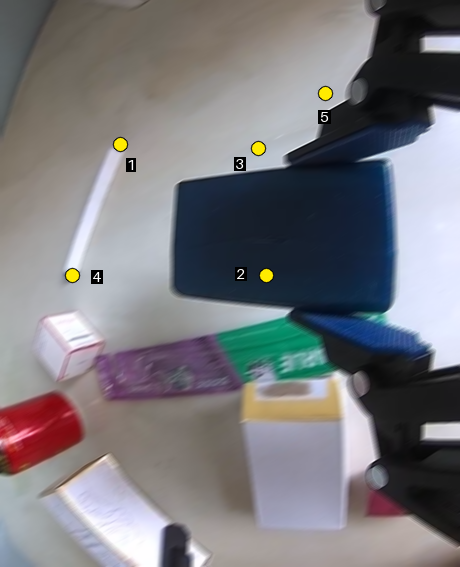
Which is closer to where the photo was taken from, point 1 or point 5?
point 5
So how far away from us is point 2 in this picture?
118 mm
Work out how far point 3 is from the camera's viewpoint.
197 mm
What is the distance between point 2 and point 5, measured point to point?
137 mm
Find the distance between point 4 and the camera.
277 mm
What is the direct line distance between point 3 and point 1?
121 mm
